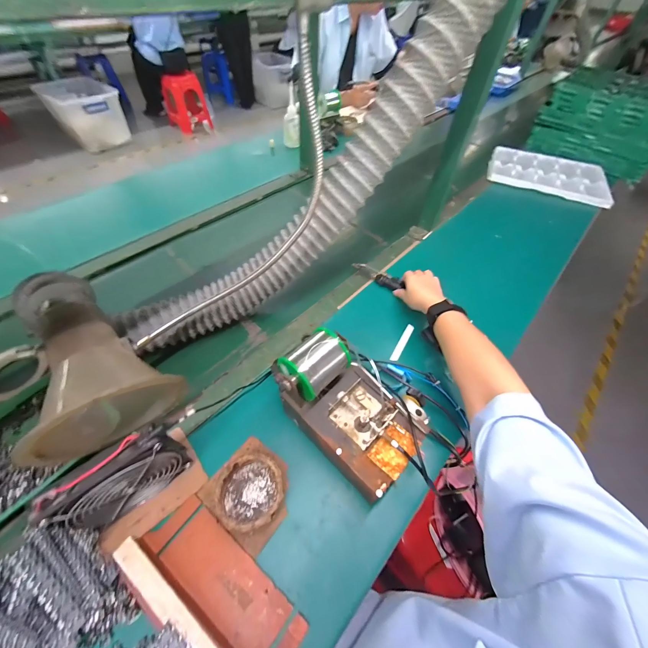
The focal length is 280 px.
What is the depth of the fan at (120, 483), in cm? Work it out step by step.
Edges: (31, 525), (170, 435)
Actual span ~ 19.2 cm
Span in the image = sqrt((170 - 31)**2 + (525 - 435)**2) = 166 px
Distance from the camera = focal length * actual span / span in the image = 280 * 19.2 / 166 = 32.4 cm
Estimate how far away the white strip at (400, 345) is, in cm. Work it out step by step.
Edges: (412, 325), (392, 361)
Actual span ~ 7.8 cm
Span in the image = sqrt((412 - 392)**2 + (361 - 325)**2) = 41 px
Distance from the camera = focal length * actual span / span in the image = 280 * 7.8 / 41 = 53.3 cm
